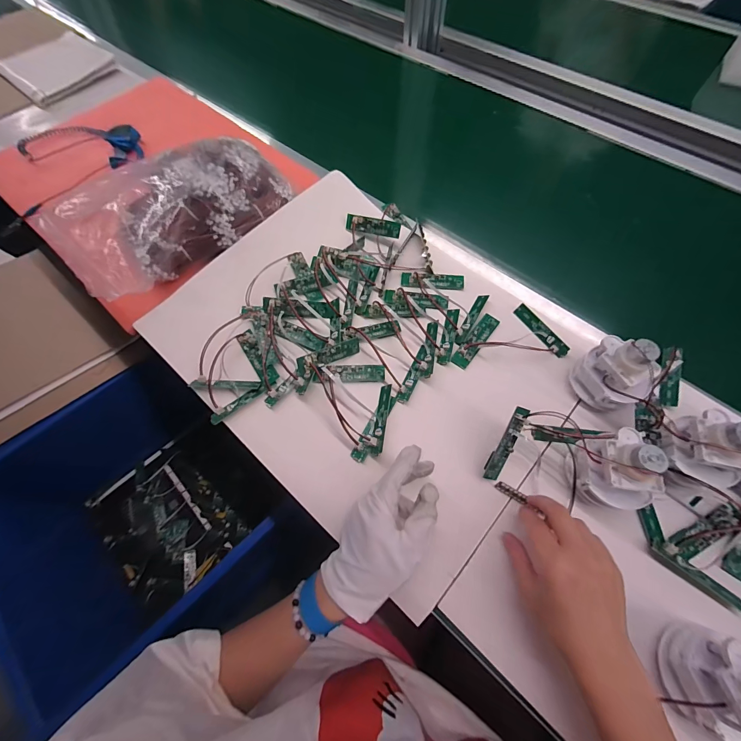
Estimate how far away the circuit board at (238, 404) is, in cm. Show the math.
Endpoints: (210, 421), (264, 386)
Real size ≈ 7.5 cm
Apparent size = sqrt((264 - 210)^2 + (421 - 386)^2) = 64 px
Focal length ≈ 340 px
Depth = focal length * real size / apparent size = 340 * 7.5 / 64 = 39.8 cm
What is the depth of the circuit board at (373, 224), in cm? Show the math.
Endpoints: (345, 222), (400, 230)
Real size ≈ 7.9 cm
Apparent size = sqrt((400 - 345)^2 + (230 - 222)^2) = 56 px
Depth = focal length * real size / apparent size = 340 * 7.9 / 56 = 48.0 cm
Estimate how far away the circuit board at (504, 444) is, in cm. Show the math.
Endpoints: (526, 408), (487, 479)
Real size ≈ 8.3 cm
Apparent size = sqrt((526 - 487)^2 + (479 - 408)^2) = 81 px
Depth = focal length * real size / apparent size = 340 * 8.3 / 81 = 34.8 cm
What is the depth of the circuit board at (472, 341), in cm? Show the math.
Endpoints: (493, 317), (456, 366)
Real size ≈ 7.7 cm
Apparent size = sqrt((493 - 456)^2 + (366 - 317)^2) = 61 px
Depth = focal length * real size / apparent size = 340 * 7.7 / 61 = 42.9 cm
